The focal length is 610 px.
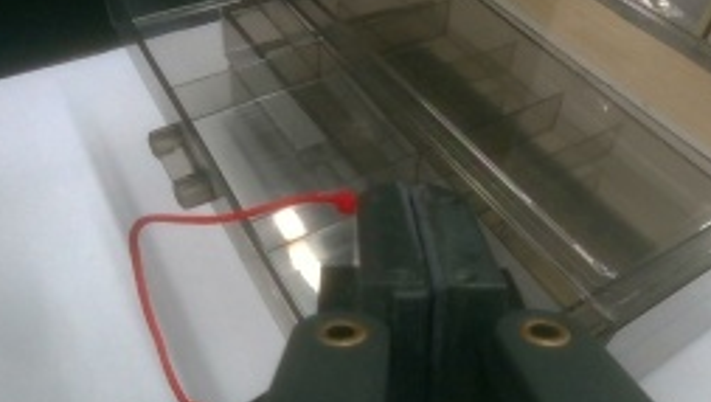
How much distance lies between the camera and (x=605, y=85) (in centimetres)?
26.5

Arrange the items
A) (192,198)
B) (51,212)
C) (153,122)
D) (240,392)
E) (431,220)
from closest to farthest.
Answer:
1. (431,220)
2. (192,198)
3. (240,392)
4. (51,212)
5. (153,122)

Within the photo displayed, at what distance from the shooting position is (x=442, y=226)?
0.095 meters

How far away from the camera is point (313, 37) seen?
0.242 m

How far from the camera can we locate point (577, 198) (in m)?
0.271

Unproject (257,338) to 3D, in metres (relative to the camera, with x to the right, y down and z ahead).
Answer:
(-0.041, 0.057, 0.254)

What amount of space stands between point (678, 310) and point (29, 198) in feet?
0.920

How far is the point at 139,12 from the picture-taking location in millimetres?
273

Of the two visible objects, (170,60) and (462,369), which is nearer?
(462,369)

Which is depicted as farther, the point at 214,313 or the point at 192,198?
the point at 214,313

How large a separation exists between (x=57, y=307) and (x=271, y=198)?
0.107m

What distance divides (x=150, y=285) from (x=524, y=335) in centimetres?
22.6

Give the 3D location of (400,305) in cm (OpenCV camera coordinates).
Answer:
(0.6, 1.3, 7.9)

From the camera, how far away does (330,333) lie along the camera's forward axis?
0.073 meters

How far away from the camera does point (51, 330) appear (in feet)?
0.822

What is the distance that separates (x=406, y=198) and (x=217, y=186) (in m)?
0.088

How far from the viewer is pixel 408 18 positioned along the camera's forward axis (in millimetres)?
283

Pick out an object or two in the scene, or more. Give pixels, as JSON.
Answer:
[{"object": "thin red cord", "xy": [178, 223]}]
